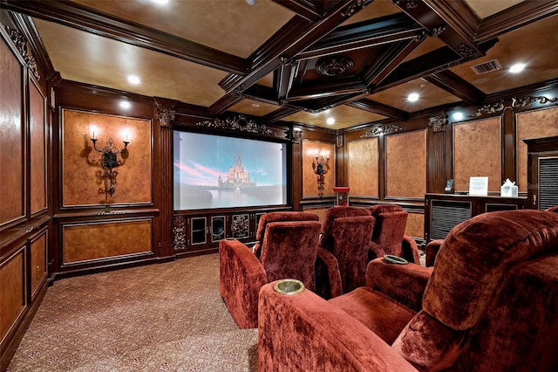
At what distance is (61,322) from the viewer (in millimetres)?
2207

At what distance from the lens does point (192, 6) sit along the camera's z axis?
77.4 inches

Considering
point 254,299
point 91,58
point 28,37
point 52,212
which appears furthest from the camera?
point 52,212

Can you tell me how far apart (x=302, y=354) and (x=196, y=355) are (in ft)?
4.02

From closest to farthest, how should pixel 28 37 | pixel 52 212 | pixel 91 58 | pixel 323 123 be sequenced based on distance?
1. pixel 28 37
2. pixel 91 58
3. pixel 52 212
4. pixel 323 123

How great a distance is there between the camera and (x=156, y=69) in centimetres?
296

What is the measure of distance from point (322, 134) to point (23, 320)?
584 cm

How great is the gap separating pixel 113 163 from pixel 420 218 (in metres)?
5.50

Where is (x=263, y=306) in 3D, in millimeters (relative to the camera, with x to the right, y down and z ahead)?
(-76, 600, 1210)

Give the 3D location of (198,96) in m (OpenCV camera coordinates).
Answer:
(-1.30, -1.44, 3.93)

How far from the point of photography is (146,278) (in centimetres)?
330

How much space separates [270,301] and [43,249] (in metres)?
3.15

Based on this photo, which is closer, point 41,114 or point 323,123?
point 41,114

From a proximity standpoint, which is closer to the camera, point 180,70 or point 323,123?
point 180,70

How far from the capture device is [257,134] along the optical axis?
5.18 metres

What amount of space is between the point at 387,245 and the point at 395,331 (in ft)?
5.70

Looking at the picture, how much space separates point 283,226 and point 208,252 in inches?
120

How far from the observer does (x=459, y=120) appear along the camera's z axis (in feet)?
14.2

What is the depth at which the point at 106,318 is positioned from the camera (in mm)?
2277

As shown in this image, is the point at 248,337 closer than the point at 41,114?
Yes

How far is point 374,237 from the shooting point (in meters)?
2.74

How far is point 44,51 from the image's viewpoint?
2518mm

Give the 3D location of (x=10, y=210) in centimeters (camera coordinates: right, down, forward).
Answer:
(-206, 19, 186)
